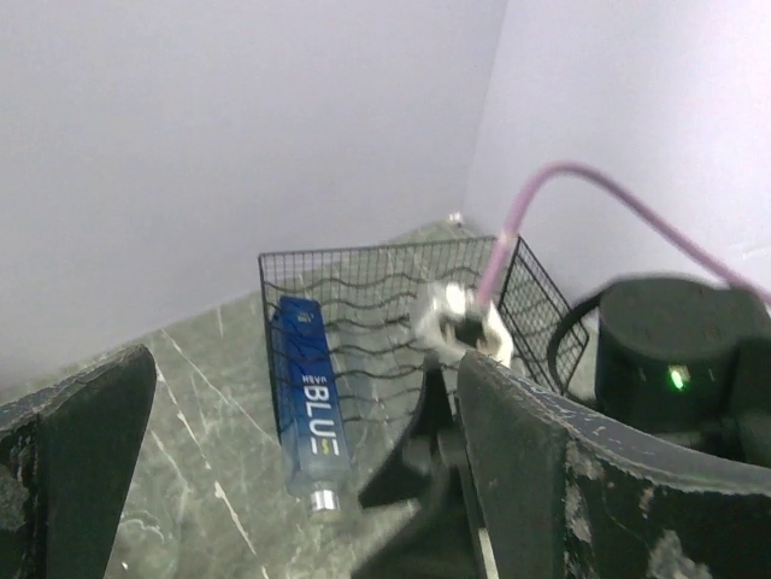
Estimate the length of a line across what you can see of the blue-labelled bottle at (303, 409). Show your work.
Physical size: about 7.1 cm
Opposite edges: (279, 413), (339, 404)
Size in pixels = sqrt((339 - 279)^2 + (413 - 404)^2) = 61 px
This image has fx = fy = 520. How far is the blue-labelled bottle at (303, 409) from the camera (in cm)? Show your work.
Depth = focal length * physical size / size in pixels = 520 * 7.1 / 61 = 60.5 cm
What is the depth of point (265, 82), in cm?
66.4
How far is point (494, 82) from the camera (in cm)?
87.1
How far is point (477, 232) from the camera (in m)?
1.023
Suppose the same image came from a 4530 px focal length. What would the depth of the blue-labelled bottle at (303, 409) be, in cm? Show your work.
Depth = focal length * physical size / size in pixels = 4530 * 7.1 / 61 = 527.3 cm
